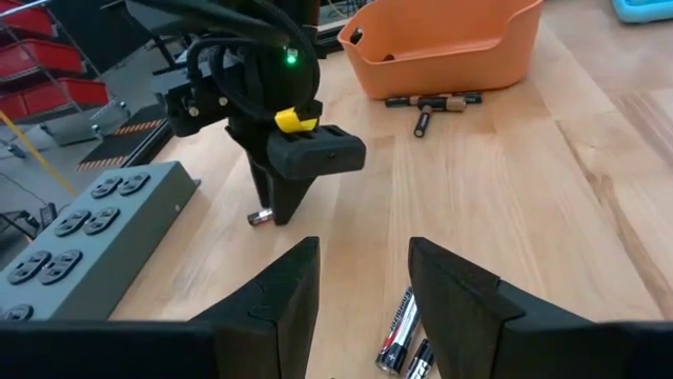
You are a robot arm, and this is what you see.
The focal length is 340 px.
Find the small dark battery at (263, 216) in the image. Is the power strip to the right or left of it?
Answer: Left
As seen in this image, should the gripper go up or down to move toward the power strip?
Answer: Down
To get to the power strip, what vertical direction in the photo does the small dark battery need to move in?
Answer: Down
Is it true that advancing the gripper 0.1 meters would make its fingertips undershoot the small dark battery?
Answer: Yep
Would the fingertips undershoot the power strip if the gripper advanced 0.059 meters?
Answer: Yep
